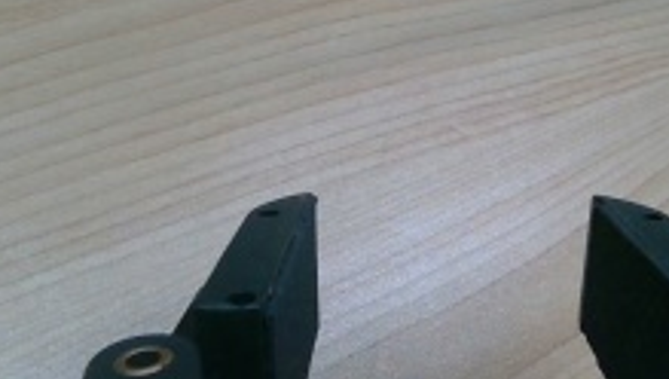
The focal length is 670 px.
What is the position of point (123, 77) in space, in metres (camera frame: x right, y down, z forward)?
(-0.053, -0.028, 0.173)

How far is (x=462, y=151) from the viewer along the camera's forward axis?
0.570 feet

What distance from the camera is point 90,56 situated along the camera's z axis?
0.577 ft

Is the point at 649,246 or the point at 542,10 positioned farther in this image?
the point at 542,10

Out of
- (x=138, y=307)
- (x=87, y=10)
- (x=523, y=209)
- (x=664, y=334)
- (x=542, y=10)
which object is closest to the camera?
(x=664, y=334)

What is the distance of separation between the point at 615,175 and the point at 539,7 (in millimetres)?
74

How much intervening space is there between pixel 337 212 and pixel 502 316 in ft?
0.145

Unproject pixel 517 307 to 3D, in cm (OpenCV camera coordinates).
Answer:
(4.1, 2.6, 14.6)

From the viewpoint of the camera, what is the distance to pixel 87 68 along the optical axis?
0.173 meters

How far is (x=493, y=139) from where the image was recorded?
0.179 m

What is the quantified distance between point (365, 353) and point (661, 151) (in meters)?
0.112

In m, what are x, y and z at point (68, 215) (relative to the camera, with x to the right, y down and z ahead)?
(-0.056, 0.006, 0.145)

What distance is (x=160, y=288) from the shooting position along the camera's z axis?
0.137m

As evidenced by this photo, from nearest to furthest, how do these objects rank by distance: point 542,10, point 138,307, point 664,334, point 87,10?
1. point 664,334
2. point 138,307
3. point 87,10
4. point 542,10

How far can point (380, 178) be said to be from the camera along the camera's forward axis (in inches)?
6.45

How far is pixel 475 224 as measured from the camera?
0.159m

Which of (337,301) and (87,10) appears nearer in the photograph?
(337,301)

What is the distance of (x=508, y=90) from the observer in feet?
0.633

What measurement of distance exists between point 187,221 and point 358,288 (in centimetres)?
4.0

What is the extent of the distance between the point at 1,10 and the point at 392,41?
0.106 meters

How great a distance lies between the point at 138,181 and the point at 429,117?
0.077 m

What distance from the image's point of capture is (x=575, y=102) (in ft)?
0.637

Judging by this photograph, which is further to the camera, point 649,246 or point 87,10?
point 87,10
